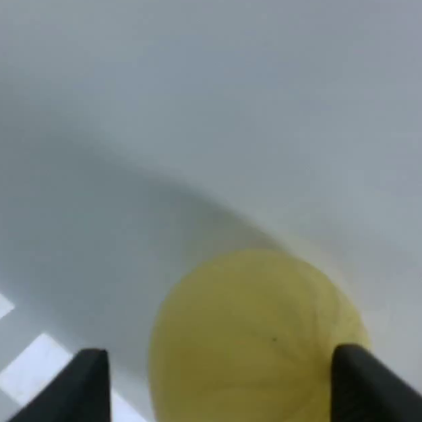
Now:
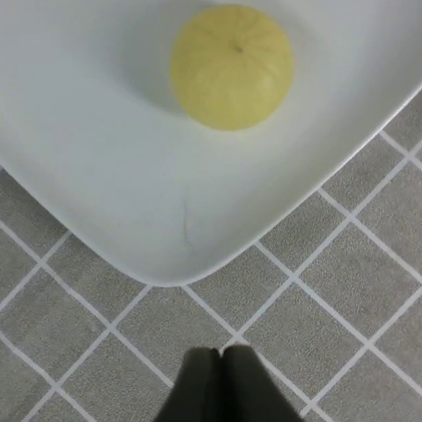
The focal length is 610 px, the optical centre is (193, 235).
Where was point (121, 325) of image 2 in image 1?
out of view
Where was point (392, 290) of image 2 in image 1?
out of view
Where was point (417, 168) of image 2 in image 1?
out of view
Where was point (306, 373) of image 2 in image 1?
out of view
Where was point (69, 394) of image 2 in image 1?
out of view
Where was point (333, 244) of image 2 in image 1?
out of view
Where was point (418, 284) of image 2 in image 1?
out of view
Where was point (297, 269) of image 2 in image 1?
out of view
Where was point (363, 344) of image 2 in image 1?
out of view
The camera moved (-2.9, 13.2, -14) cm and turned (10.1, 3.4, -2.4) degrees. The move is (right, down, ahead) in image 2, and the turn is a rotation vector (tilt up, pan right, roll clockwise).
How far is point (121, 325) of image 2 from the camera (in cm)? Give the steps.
Match in image 1: out of view, so can't triangulate
Depth by eye ≈ 30.8 cm
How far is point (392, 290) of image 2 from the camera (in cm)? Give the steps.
Match in image 1: out of view, so can't triangulate
Depth by eye ≈ 29.8 cm
